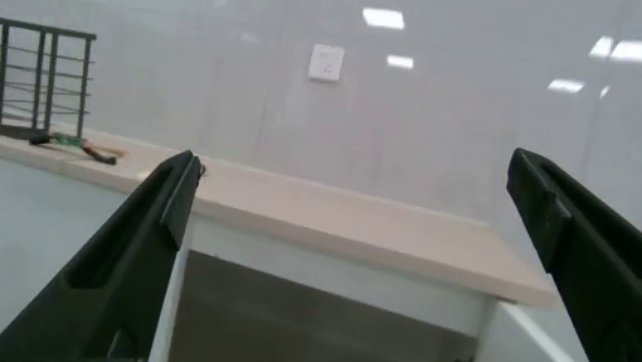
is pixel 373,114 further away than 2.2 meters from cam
No
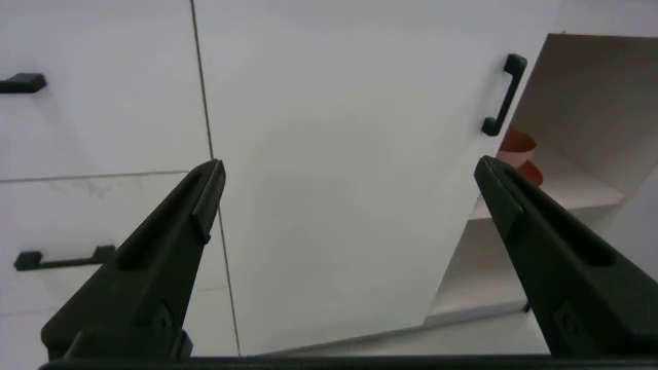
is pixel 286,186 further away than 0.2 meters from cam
Yes
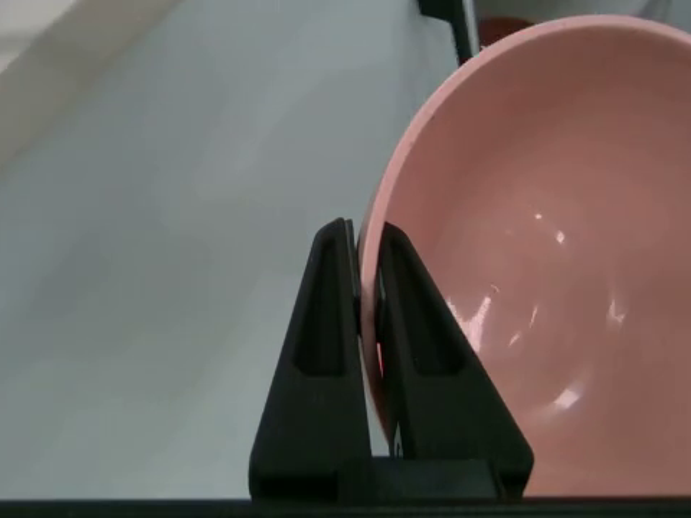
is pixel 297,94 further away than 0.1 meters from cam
Yes
